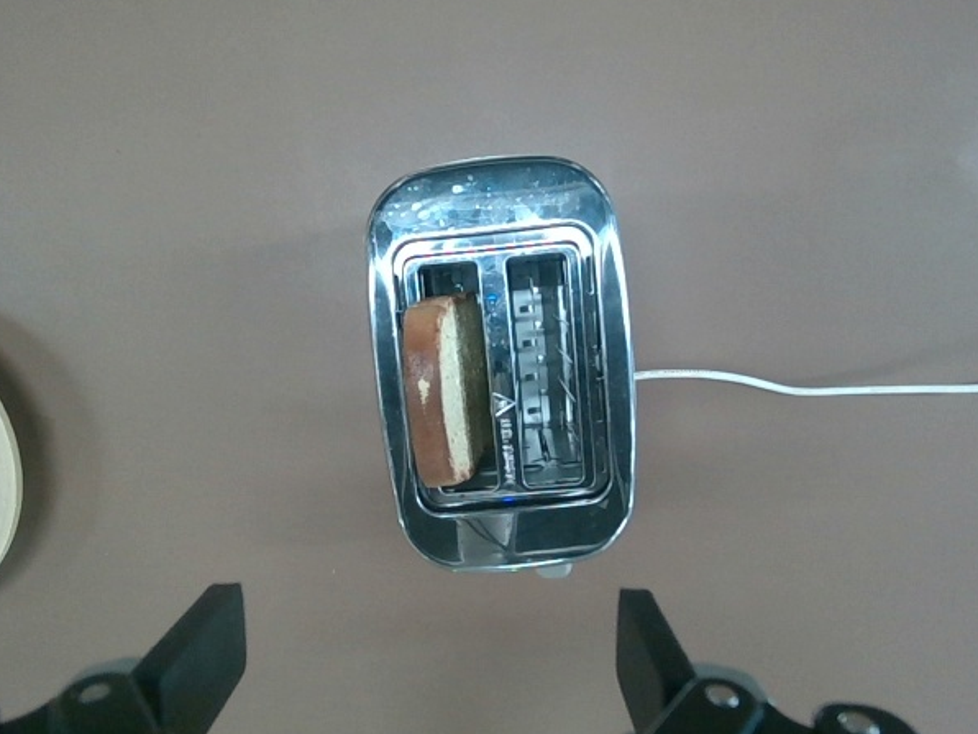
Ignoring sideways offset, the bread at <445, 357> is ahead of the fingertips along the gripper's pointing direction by 18 cm.
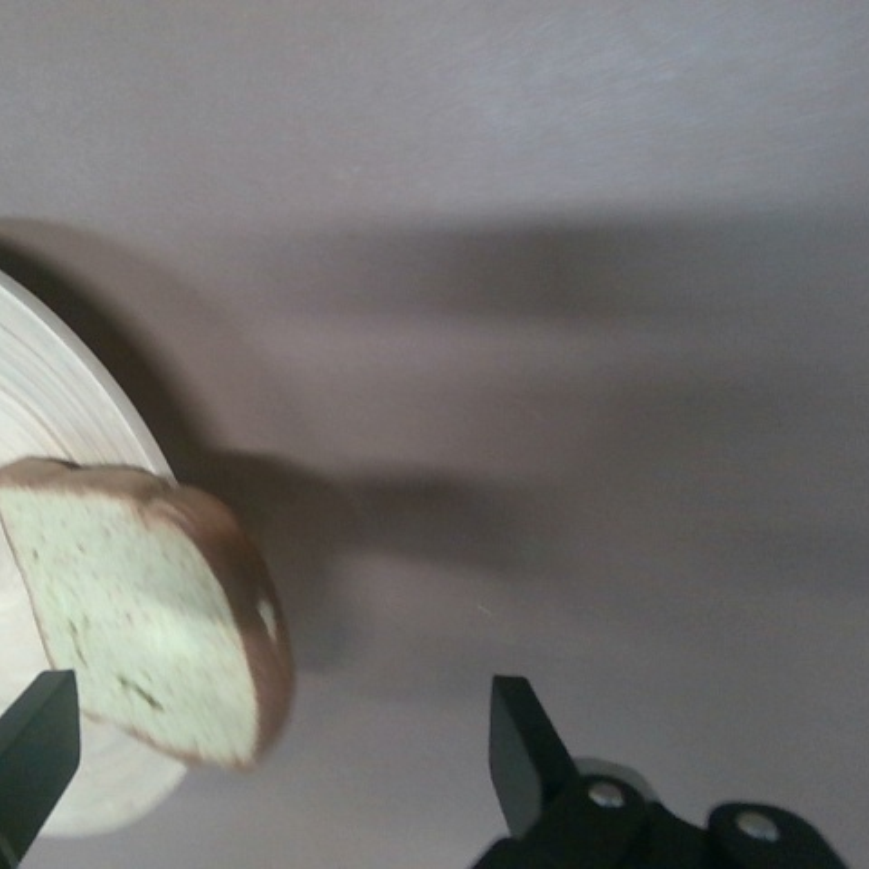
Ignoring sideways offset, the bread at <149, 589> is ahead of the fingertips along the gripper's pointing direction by 8 cm.
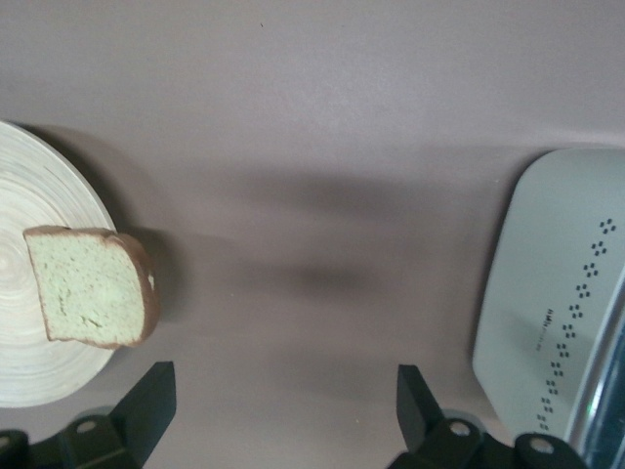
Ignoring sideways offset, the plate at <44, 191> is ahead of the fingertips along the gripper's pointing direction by 21 cm.
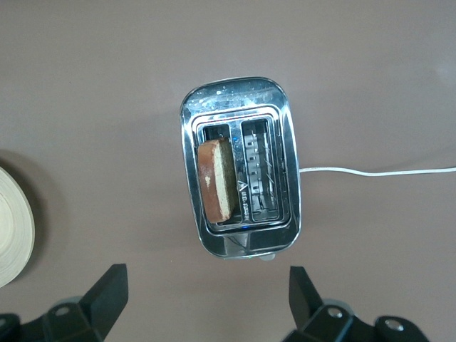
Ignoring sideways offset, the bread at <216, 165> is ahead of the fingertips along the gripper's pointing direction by 18 cm.
